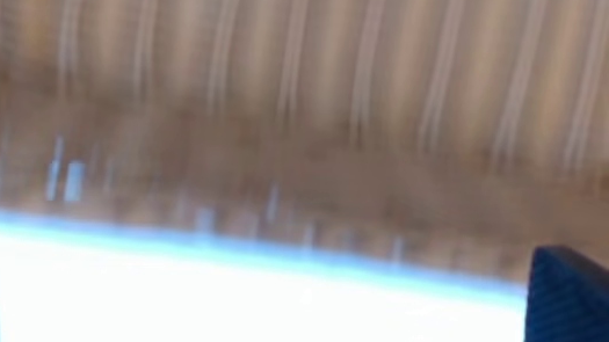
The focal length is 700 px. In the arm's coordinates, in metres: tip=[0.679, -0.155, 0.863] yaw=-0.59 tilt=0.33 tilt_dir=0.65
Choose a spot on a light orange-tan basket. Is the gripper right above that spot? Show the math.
Light orange-tan basket: at (311, 38)
Where the gripper would land: (224, 205)
Error right in the picture: about 0.037 m
Error up in the picture: about 0.046 m
Picture right, in the arm's axes = (cos(yaw), sin(yaw)) = (cos(-0.59), sin(-0.59)) = (0.831, -0.556)
Picture up, in the arm's axes = (-sin(yaw), cos(yaw)) = (0.556, 0.831)
Move = error right * picture right + error up * picture up = 0.037 * (0.831, -0.556) + 0.046 * (0.556, 0.831) = (0.056, 0.018) m
Target = tip + move = (0.679, -0.155) + (0.056, 0.018) = (0.735, -0.137) m
Distance to move = sqrt(0.056^2 + 0.018^2) = 0.059 m
Lined up (within 0.02 m)? 0.059 >= 0.02, so no
